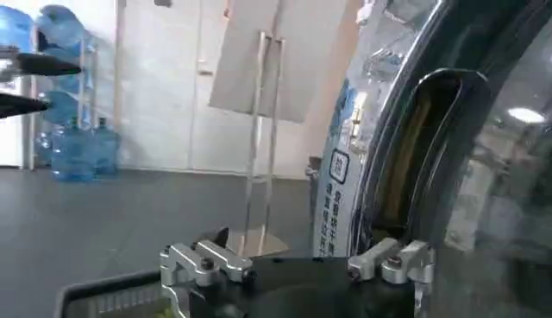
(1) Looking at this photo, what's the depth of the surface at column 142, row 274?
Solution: I'd say 66.1 cm.
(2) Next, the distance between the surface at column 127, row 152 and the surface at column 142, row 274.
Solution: Around 271.6 cm.
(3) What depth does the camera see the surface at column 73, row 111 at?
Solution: 260.4 cm or so.
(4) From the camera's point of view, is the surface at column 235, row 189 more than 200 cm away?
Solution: yes
